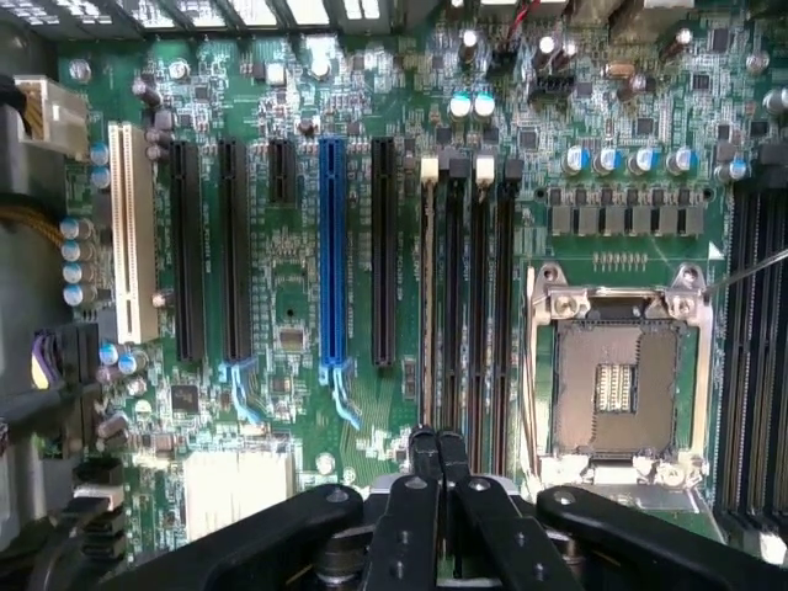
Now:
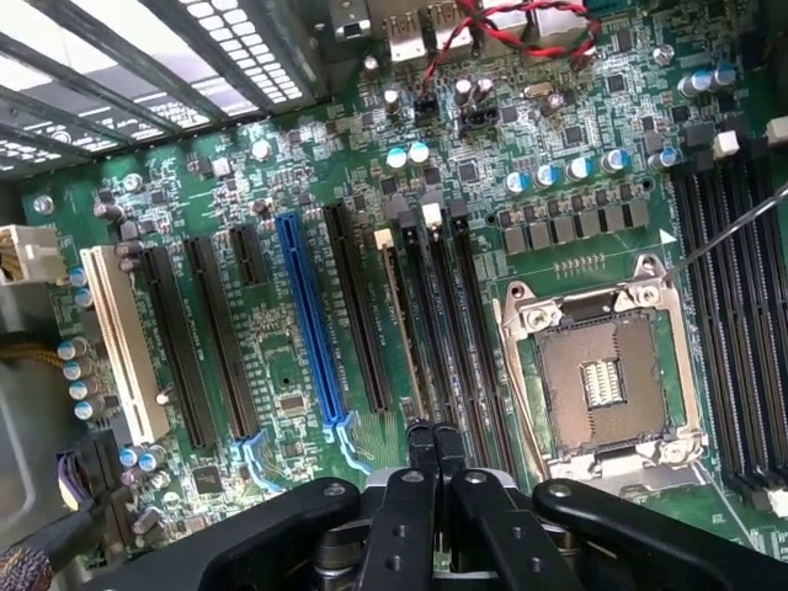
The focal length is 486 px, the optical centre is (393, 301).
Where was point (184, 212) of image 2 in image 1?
[225, 114]
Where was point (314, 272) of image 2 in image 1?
[346, 208]
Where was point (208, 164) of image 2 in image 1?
[263, 70]
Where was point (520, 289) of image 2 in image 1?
[553, 273]
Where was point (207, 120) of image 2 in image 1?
[273, 21]
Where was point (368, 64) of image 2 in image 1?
[454, 2]
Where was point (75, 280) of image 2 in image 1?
[96, 157]
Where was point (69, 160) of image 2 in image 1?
[118, 32]
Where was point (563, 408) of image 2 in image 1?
[569, 404]
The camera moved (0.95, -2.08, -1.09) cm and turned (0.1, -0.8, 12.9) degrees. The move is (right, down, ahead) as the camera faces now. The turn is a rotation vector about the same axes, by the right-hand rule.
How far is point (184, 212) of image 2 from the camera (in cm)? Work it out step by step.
Match in image 1: (225, 114)
Lens distortion: small
Without the rotation = (225, 114) rotated by (-0.1, 0.8, -12.9) degrees = (195, 157)
Disparity in y = 157 - 212 = -55 px
Pixels from centre = 157 - 301 = -144 px
Depth = (focal length * move down - pixels from centre * move ahead) / disparity = (486 * (-2.08) - (-144) * (-1.09)) / (-55) = (-1010.88 - 156.96) / (-55) = -1167.84 / (-55) = 21.2 cm
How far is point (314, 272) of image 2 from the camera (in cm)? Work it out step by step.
Match in image 1: (346, 208)
Lens distortion: small
Without the rotation = (346, 208) rotated by (-0.1, 0.8, -12.9) degrees = (333, 221)
Disparity in y = 221 - 272 = -51 px
Pixels from centre = 221 - 301 = -80 px
Depth = (focal length * move down - pixels from centre * move ahead) / disparity = (486 * (-2.08) - (-80) * (-1.09)) / (-51) = (-1010.88 - 87.2) / (-51) = -1098.08 / (-51) = 21.5 cm
